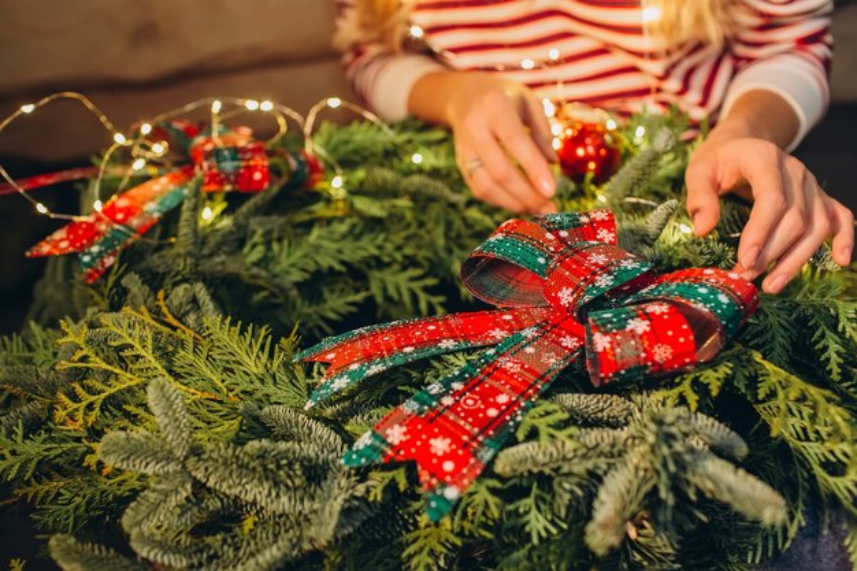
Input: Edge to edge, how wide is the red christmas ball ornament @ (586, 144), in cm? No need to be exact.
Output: Best guess: 6 cm.
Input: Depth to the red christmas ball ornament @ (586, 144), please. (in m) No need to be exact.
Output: I'd estimate 0.94 m.
